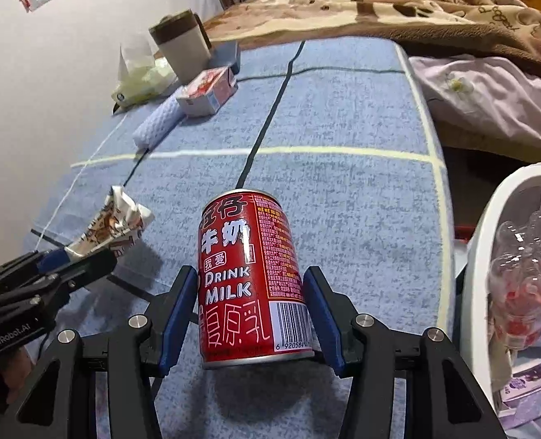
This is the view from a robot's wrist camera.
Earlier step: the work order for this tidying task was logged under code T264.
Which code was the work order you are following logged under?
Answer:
T264
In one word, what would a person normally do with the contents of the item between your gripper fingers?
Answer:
drink
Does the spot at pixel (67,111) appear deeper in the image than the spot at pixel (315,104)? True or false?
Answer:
True
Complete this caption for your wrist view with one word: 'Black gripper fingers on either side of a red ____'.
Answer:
can
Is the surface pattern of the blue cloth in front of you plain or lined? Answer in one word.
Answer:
lined
